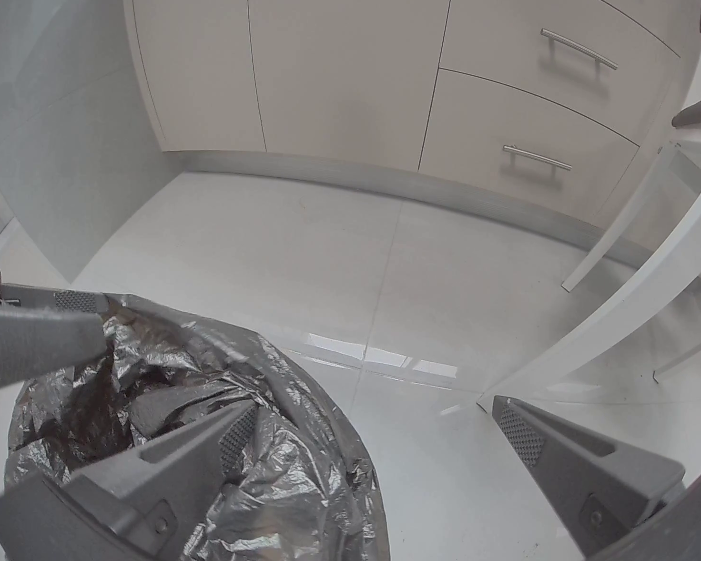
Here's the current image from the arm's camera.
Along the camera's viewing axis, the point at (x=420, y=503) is 9.5 in out.
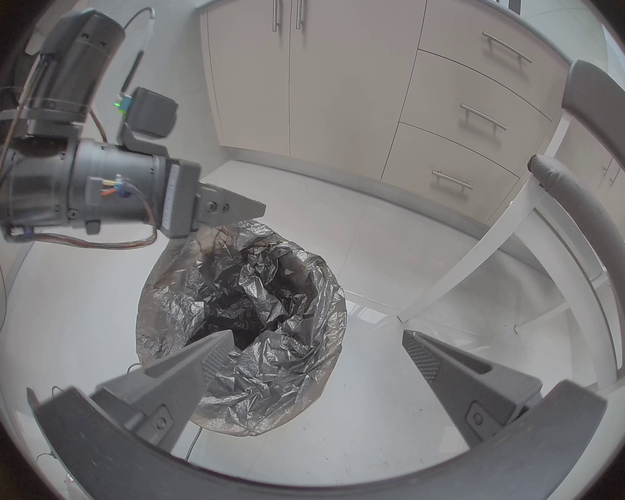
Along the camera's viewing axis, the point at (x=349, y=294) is 18.4 in out.
